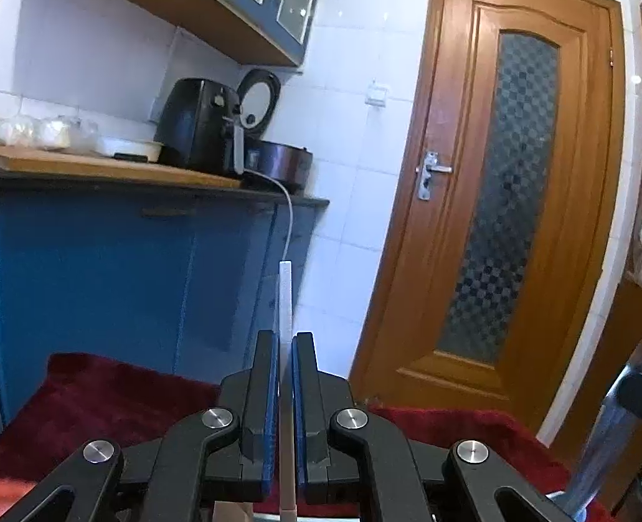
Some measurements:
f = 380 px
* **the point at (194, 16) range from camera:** 101.2cm
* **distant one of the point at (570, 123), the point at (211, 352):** The point at (570, 123)
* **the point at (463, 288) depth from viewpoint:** 136.8cm
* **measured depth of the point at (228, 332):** 107.8cm
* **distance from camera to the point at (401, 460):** 6.8cm
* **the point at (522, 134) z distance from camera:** 123.4cm
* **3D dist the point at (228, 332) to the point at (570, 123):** 140.9cm
